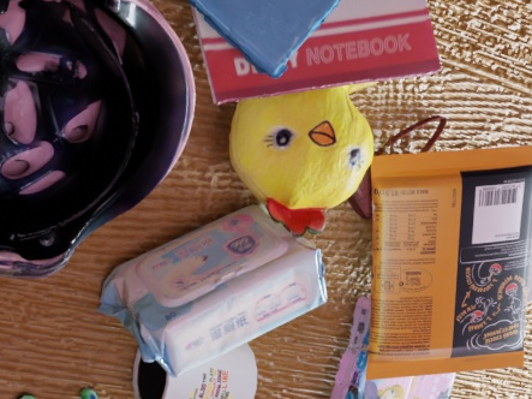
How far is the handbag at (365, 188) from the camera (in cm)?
102.1
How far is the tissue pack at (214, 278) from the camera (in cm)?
94.2
